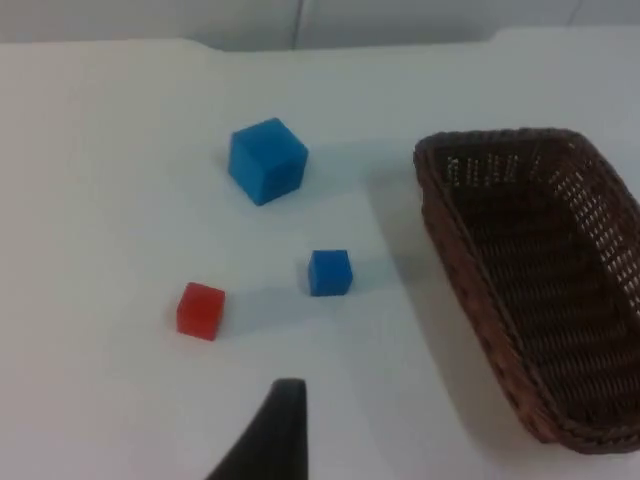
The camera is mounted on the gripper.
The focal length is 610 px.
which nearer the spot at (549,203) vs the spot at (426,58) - The spot at (549,203).
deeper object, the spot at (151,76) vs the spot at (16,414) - The spot at (151,76).
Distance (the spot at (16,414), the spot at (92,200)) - 18.8 centimeters.
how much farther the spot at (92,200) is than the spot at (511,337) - 9.6 centimeters.
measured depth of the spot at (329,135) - 62.1 centimeters.
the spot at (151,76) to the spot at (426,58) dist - 32.2 centimeters.
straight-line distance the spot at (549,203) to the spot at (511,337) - 22.3 centimeters.
